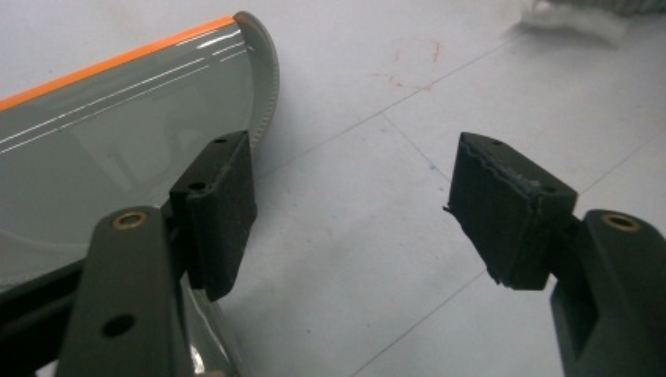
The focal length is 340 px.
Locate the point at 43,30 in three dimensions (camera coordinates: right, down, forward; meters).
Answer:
(-0.193, -0.105, 0.226)

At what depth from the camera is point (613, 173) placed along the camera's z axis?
0.162 m

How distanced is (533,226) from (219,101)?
6.56 inches

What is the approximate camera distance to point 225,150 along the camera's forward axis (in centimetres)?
9.5

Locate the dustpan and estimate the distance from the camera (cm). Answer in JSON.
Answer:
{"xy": [118, 148], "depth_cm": 17.5}

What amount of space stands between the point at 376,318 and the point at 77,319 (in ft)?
0.333

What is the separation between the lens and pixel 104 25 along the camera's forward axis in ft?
0.747

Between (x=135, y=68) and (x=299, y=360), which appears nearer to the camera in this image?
(x=299, y=360)

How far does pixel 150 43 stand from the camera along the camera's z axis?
0.712 ft

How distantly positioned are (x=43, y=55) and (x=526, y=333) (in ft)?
0.992

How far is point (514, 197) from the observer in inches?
3.15

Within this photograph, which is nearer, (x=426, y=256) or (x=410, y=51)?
(x=426, y=256)

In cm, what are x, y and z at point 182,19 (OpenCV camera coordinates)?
(-10.2, -11.5, 23.0)

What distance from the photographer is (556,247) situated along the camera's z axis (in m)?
0.077

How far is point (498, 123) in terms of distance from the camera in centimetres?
18.0

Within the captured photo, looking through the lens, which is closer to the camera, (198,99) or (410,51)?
(198,99)

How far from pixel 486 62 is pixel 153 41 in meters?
0.209

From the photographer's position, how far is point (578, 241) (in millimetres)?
71
